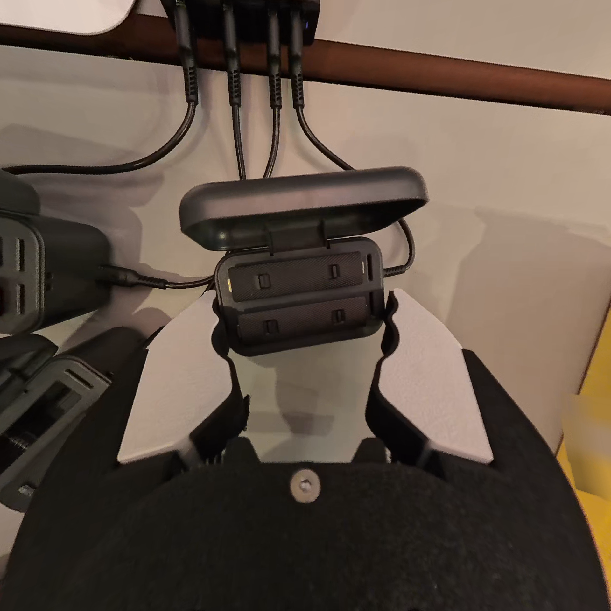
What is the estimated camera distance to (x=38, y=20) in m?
0.119

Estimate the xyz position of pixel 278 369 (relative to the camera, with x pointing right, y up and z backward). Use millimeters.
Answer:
(-18, -44, -177)

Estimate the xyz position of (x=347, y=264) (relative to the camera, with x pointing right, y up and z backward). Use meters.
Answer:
(0.018, 0.017, -0.108)

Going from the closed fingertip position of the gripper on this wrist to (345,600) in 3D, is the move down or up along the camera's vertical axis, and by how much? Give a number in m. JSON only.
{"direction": "down", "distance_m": 0.051}

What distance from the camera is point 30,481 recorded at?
113 millimetres

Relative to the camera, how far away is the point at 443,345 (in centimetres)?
8.9

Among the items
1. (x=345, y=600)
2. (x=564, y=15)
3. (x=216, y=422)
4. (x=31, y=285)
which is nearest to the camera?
(x=345, y=600)

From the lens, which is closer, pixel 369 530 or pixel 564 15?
pixel 369 530

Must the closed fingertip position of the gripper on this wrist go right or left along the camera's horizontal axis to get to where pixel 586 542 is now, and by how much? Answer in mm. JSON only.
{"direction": "right", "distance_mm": 50}

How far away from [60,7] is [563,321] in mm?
357

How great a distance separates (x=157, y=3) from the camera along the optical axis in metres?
0.126

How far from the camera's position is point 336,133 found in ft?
0.491

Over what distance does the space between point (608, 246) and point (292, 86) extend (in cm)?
24.7

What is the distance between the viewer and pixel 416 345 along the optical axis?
3.48 inches

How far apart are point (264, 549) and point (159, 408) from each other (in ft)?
0.142

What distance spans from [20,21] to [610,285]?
392mm

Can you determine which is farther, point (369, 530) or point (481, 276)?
point (481, 276)

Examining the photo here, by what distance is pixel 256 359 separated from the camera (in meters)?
0.173

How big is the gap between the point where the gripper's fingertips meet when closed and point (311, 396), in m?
0.085

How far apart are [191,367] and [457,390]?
7.9 cm

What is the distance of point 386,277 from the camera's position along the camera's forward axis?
0.173m

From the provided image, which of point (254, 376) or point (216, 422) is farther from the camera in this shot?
point (254, 376)

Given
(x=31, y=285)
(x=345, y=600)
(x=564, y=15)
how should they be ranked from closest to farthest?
(x=345, y=600) → (x=31, y=285) → (x=564, y=15)

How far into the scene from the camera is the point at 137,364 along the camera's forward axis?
81 millimetres

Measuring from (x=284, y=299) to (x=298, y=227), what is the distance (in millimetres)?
31

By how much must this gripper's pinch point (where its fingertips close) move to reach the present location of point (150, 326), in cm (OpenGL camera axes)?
(-9.6, -2.2, -1.6)

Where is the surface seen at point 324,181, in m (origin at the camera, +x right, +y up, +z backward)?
(0.005, 0.034, -0.070)
